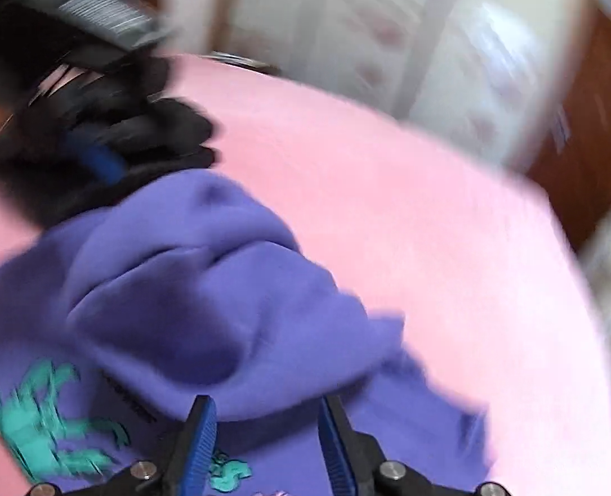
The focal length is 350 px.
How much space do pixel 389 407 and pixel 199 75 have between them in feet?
4.63

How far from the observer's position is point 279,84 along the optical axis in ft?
4.44

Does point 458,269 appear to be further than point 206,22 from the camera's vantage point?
No

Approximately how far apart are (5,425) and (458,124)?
86.65 inches

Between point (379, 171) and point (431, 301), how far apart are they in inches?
16.21

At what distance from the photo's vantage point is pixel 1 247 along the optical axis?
32.8 centimetres

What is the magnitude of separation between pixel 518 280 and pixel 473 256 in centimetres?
10.3

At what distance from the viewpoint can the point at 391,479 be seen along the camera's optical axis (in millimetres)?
71

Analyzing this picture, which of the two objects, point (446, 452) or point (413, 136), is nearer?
point (446, 452)

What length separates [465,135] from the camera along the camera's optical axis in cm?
183.3

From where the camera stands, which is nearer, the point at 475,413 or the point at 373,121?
the point at 475,413

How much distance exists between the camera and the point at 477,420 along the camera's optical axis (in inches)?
10.46

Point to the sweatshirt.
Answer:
(181, 287)

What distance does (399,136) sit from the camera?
43.57 inches

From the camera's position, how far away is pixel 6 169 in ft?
1.22

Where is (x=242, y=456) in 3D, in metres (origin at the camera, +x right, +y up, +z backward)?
(-0.043, -0.147, -0.210)

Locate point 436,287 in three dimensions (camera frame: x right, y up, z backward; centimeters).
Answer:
(18.7, -5.0, -46.4)

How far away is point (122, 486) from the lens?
0.06 m
